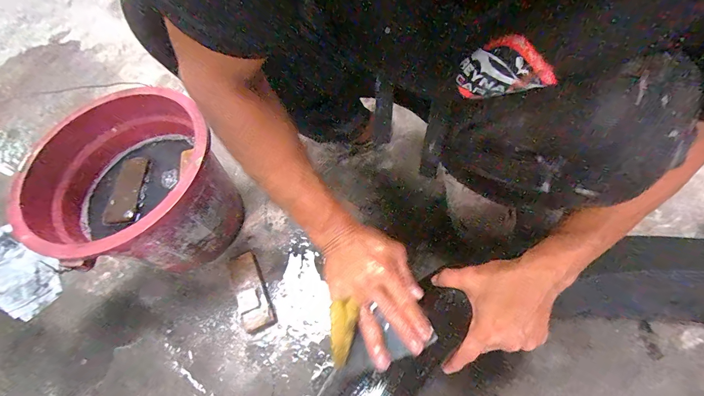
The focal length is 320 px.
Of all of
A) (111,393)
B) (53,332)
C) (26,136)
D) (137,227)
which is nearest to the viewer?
(137,227)

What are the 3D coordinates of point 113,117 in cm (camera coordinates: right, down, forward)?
(-39.9, -13.5, 54.1)

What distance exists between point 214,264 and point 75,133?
30.7cm

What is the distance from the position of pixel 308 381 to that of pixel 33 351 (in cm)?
49.5

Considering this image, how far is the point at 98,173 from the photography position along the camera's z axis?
0.59 meters

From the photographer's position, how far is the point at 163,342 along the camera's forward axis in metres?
0.55

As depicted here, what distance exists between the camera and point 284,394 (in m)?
0.49

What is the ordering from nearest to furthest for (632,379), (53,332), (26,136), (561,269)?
(561,269) → (632,379) → (53,332) → (26,136)

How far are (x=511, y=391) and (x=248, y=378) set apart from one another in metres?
0.39

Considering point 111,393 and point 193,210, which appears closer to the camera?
point 193,210

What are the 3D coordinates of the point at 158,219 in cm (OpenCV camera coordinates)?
(-24.4, 2.7, 40.8)

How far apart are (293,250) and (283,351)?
16.7 centimetres

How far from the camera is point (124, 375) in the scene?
20.94 inches

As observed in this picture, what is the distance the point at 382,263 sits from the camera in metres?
0.37

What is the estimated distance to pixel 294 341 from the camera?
1.718 ft

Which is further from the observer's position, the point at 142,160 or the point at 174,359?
the point at 142,160

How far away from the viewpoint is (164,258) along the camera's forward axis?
0.51 m

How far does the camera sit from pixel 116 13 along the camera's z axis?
3.819 feet

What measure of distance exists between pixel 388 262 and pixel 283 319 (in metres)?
0.26

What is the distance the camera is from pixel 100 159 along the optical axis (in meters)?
0.58

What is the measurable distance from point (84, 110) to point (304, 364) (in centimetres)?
53.2

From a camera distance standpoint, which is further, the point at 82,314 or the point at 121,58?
the point at 121,58

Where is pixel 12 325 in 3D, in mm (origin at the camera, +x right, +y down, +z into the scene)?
(-622, 233, 594)
